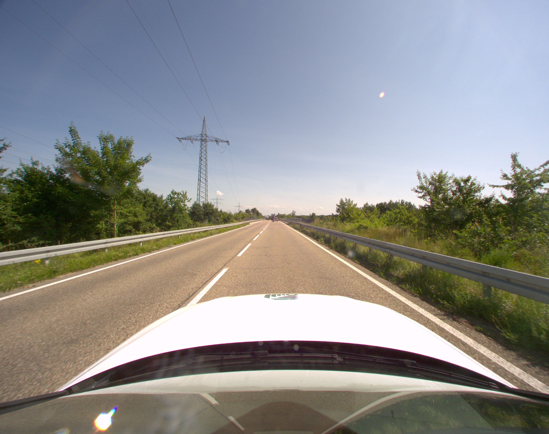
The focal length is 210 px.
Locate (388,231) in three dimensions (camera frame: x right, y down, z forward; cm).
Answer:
(698, 100, 1297)

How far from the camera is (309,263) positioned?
6733mm

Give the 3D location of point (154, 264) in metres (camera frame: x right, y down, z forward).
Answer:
(-4.18, 1.64, 6.96)

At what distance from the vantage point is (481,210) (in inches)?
413

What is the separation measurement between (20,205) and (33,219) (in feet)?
5.99

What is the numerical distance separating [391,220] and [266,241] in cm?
1214

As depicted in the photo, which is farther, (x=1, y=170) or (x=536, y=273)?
(x=1, y=170)

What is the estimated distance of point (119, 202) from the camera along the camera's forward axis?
17.7 metres

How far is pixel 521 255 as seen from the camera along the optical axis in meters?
6.49

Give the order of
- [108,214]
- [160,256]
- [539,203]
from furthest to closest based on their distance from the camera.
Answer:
[108,214]
[539,203]
[160,256]

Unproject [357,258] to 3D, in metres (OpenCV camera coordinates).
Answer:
(2.70, 1.45, 7.03)

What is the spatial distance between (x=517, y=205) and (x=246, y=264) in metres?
12.9

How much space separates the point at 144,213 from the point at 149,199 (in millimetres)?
5529

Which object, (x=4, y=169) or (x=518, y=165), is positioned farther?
(x=4, y=169)

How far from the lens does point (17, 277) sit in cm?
468

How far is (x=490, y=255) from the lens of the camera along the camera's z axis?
6.10 metres

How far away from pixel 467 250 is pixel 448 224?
120 inches

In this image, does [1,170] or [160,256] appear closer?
[160,256]

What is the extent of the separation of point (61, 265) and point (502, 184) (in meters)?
17.7

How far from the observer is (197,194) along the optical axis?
6307 cm

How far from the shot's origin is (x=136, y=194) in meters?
14.4

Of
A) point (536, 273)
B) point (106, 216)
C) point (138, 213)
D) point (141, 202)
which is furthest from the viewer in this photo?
point (141, 202)

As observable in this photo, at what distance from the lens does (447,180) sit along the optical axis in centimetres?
1324
